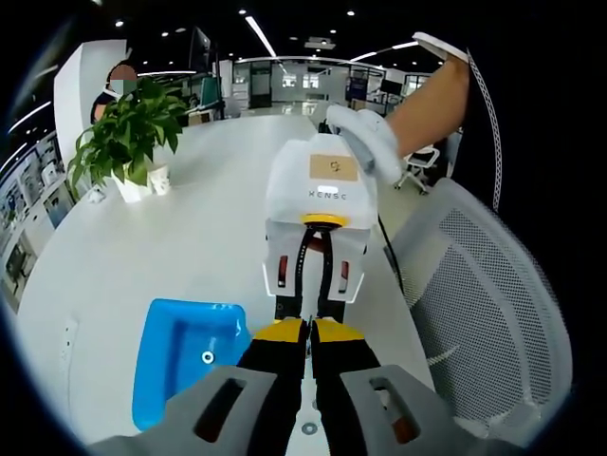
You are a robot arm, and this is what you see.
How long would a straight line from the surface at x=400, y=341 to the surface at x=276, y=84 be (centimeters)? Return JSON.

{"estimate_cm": 635.9}

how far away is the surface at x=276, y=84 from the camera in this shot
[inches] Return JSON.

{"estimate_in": 185.2}

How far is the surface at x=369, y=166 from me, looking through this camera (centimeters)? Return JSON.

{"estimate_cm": 11.2}

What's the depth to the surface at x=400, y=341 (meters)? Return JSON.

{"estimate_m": 0.205}

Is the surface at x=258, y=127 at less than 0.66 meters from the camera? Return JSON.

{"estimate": false}

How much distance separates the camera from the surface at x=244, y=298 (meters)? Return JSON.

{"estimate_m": 0.249}

